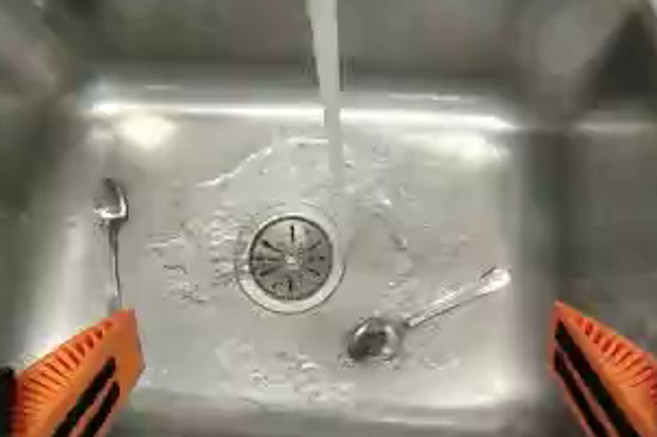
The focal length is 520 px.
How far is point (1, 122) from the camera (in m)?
0.434
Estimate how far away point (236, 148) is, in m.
0.521
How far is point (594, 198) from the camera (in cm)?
38.3
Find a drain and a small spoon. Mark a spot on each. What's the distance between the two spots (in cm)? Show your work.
Drain: pixel (288, 270), depth ≈ 50.1 cm
Small spoon: pixel (379, 335), depth ≈ 47.8 cm
Offset across the image ≈ 10.4 cm
Depth offset = 50.1 - 47.8 = 2.3 cm
Total distance = sqrt(offset across the image^2 + depth offset^2) = sqrt(10.4^2 + 2.3^2) = 10.7 cm
